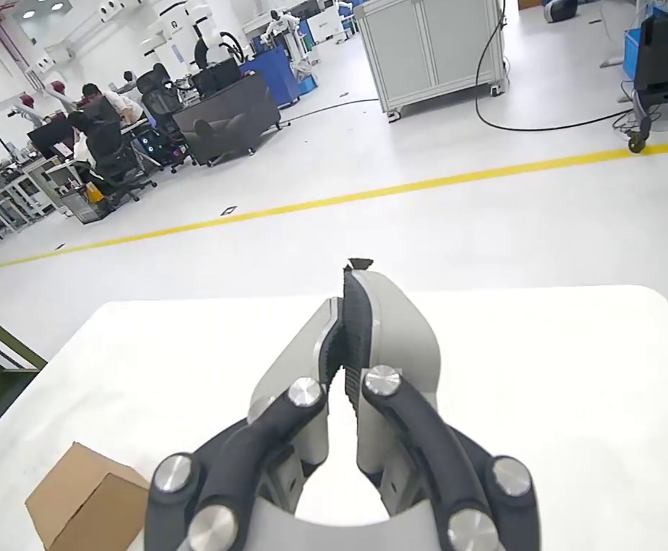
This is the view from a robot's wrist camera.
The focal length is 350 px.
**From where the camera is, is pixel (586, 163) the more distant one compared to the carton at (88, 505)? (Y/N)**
Y

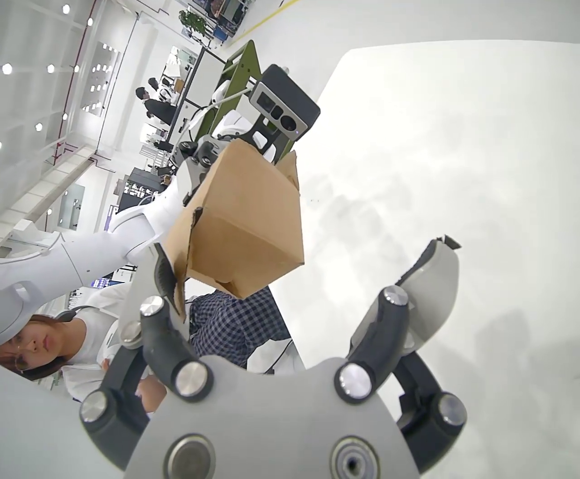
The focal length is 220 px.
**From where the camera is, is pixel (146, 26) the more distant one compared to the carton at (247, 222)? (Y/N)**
Y

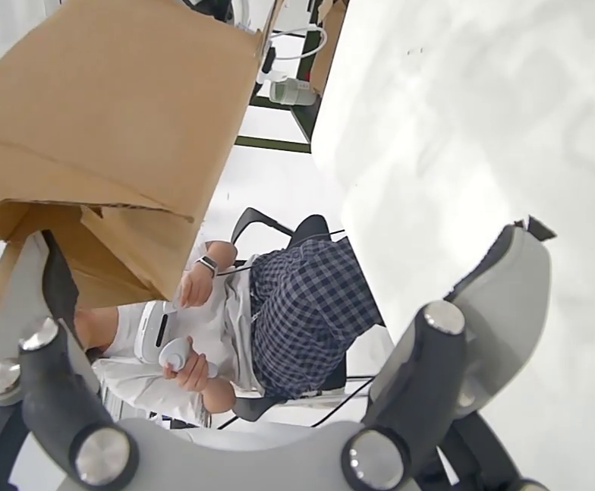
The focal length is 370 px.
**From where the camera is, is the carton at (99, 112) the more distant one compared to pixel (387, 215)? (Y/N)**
N

